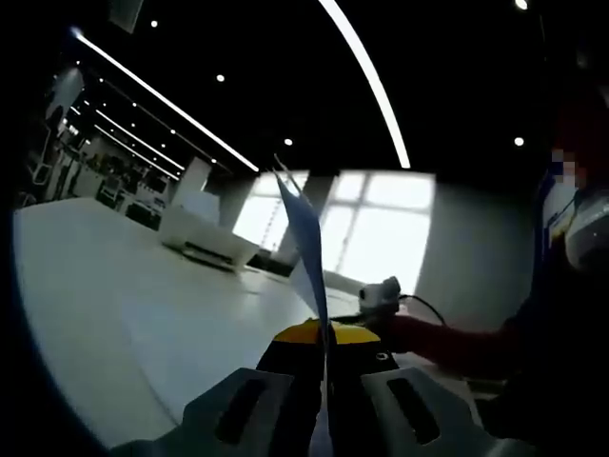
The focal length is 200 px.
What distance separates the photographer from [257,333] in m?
0.273

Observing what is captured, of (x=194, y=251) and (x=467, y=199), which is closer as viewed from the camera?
(x=194, y=251)

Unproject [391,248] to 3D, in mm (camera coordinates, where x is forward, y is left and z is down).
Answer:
(2554, -924, 259)

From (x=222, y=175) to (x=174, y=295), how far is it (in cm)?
685.7

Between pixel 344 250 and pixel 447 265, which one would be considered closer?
pixel 447 265

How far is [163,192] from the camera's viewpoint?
4.553 metres

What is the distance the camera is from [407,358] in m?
0.348

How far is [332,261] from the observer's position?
2918mm

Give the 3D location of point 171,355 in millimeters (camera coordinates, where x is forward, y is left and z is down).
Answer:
(115, 137, 114)

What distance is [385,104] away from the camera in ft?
5.281

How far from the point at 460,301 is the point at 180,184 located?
21.123ft

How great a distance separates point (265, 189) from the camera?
4.511 m

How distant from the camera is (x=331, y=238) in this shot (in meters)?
3.086

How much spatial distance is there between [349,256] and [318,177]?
1.750m

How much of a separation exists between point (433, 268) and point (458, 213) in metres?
0.834

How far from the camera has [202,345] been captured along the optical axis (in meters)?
0.165

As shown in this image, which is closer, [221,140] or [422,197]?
[422,197]

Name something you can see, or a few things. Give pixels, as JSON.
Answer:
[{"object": "lifted papers", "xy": [304, 237]}]
